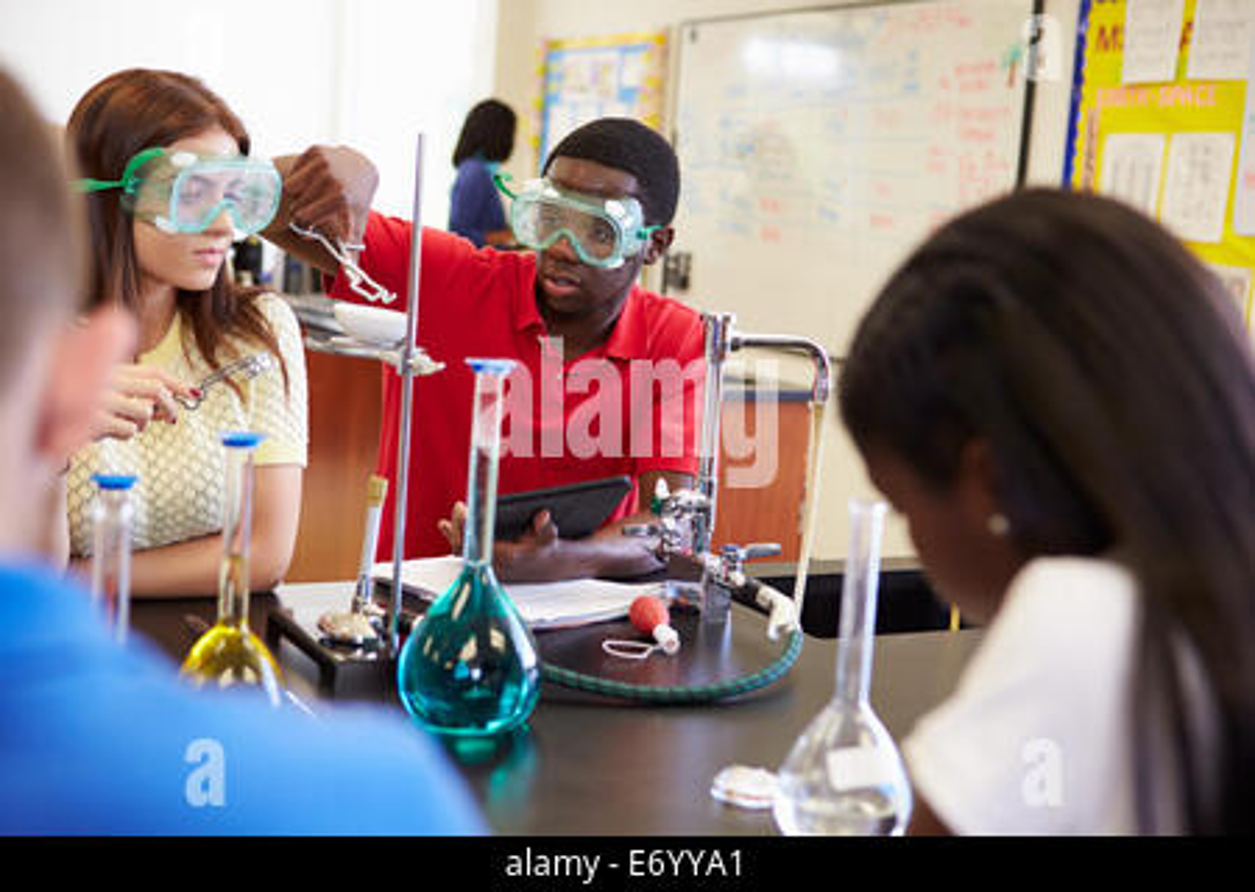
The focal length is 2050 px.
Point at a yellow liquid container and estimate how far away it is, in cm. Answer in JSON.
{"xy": [232, 595], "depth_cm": 144.4}
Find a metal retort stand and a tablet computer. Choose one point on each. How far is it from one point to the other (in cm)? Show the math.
Metal retort stand: pixel (405, 369), depth ≈ 173.7 cm
Tablet computer: pixel (561, 508), depth ≈ 183.6 cm
Difference across the image ≈ 17.7 cm
Depth difference = 183.6 - 173.7 = 9.9 cm
Total distance = √(difference across the image² + depth difference²) = √(17.7² + 9.9²) = 20.3 cm
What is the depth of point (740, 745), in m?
1.62
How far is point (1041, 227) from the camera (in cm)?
128.0
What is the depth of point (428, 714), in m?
1.58
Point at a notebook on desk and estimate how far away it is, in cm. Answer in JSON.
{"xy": [525, 595], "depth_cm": 191.1}
